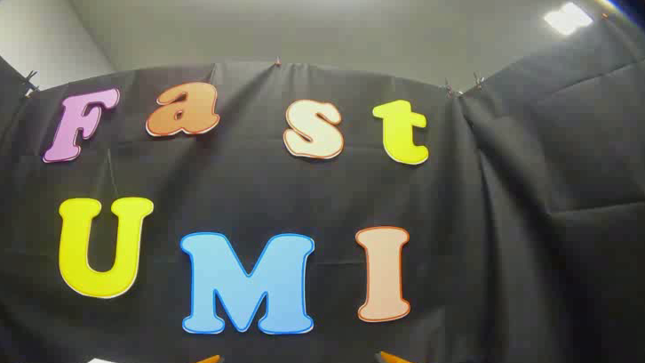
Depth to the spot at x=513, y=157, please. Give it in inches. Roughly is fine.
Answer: Roughly 28 inches from the viewpoint.
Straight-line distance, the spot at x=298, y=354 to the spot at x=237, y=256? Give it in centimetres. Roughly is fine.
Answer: Close to 31 centimetres.
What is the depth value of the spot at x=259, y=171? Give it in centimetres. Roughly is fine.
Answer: The camera is 72 centimetres from the spot at x=259, y=171.
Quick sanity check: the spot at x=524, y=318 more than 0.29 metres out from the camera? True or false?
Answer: True
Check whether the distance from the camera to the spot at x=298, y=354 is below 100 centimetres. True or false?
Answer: True
